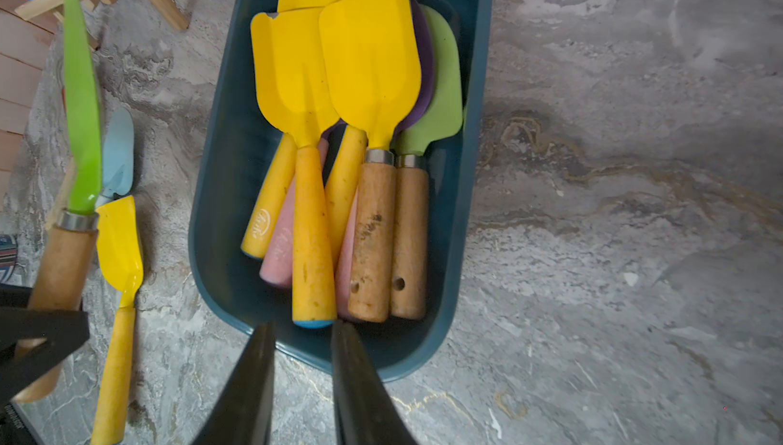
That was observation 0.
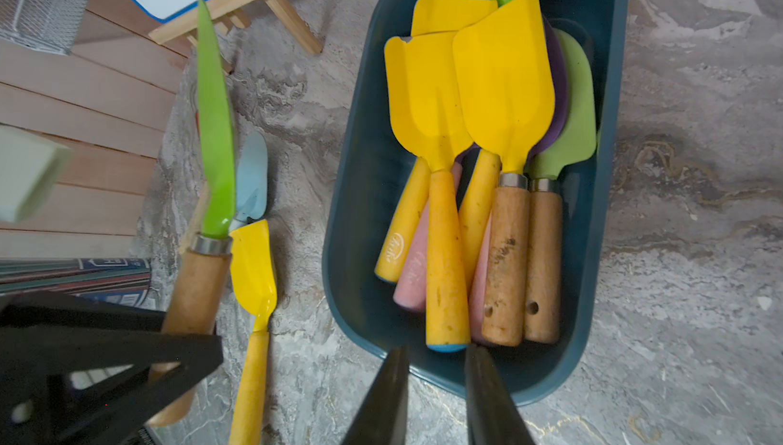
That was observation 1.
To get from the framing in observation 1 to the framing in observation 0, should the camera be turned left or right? right
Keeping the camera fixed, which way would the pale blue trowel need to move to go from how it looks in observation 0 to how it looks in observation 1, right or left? right
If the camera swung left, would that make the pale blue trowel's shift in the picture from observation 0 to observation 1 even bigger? yes
